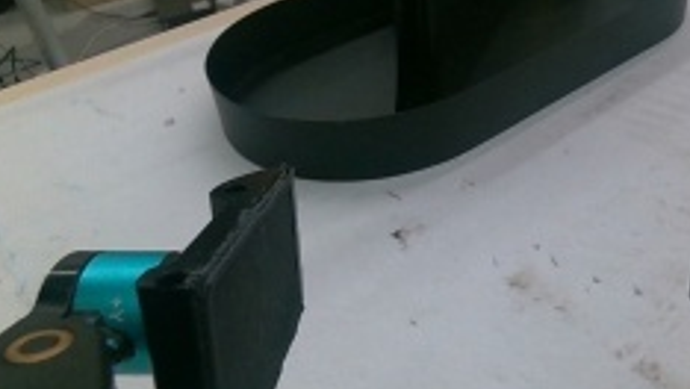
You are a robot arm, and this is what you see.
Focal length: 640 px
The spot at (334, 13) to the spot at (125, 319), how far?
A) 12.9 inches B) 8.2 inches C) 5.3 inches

A) 12.9 inches

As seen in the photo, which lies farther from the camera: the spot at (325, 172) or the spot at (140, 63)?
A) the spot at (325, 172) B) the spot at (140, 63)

B) the spot at (140, 63)

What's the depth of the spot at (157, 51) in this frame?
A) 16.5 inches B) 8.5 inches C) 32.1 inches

A) 16.5 inches

